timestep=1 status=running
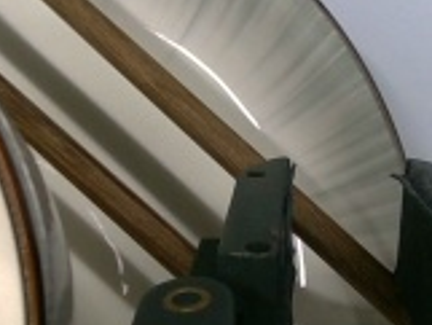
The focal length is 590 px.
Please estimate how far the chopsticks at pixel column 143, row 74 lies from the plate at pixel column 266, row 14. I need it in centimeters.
3.0 centimeters
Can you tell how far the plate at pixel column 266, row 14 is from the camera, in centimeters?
13.0 centimeters
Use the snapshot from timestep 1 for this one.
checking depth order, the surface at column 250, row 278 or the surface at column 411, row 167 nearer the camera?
The surface at column 250, row 278
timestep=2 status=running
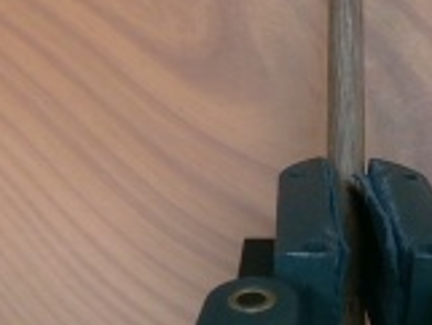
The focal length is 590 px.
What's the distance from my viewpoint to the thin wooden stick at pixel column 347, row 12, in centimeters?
11.9 centimeters
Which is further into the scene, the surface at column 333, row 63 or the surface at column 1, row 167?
The surface at column 1, row 167
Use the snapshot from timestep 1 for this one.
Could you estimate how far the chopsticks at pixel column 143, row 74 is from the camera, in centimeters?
13.4 centimeters
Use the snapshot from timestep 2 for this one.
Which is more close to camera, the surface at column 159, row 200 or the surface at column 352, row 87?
The surface at column 352, row 87
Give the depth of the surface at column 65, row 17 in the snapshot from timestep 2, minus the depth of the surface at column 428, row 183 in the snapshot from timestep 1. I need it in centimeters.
5.6 centimeters
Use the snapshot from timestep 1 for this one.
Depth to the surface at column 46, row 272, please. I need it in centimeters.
7.5 centimeters
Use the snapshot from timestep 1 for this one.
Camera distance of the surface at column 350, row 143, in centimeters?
12.4 centimeters
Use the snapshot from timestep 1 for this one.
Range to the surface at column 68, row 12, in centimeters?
13.9 centimeters
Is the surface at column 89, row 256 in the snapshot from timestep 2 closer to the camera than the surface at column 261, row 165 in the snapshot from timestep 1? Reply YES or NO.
NO
